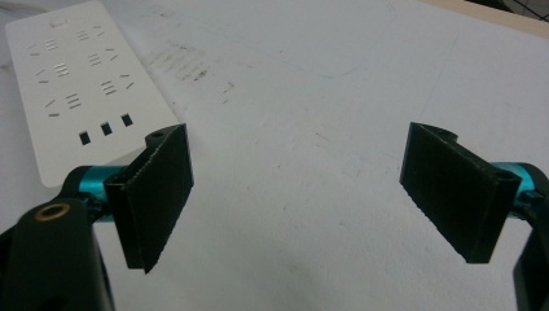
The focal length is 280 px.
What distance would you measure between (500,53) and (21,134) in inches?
17.70

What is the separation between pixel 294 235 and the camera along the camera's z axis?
0.577 ft

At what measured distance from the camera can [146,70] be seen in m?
0.269

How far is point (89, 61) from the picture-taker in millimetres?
229

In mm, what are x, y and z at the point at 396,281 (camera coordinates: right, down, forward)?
(70, 73, 160)

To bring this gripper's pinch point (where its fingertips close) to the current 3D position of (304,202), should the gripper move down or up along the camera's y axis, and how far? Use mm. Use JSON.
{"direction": "down", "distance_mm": 25}

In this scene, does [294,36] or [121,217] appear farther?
[294,36]

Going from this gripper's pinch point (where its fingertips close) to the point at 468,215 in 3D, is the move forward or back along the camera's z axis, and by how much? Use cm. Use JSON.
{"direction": "back", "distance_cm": 3.3}

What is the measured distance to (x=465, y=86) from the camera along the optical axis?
25.9 centimetres

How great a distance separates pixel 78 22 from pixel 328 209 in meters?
0.283

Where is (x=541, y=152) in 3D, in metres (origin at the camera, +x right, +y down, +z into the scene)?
(0.206, -0.002, 0.215)

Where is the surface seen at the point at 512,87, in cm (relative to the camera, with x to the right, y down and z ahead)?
(22.1, -6.3, 25.9)

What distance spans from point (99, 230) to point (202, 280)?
76mm

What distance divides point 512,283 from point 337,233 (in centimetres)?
10.1

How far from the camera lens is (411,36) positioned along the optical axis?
306mm

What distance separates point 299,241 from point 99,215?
0.122 m

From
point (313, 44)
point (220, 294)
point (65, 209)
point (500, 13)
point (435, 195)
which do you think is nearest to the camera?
point (65, 209)

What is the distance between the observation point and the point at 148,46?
0.293 metres

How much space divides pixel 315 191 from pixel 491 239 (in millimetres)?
122

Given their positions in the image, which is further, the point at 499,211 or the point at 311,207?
the point at 311,207

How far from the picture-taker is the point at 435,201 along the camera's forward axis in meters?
0.093

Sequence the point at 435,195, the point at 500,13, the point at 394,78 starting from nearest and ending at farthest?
the point at 435,195
the point at 394,78
the point at 500,13

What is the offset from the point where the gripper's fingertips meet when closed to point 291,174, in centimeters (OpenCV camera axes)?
(0.4, 0.7, 8.9)

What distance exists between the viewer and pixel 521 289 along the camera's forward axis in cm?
6.5

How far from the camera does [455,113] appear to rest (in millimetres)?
238

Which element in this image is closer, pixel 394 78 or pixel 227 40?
pixel 394 78

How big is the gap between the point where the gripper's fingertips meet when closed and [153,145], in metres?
0.053
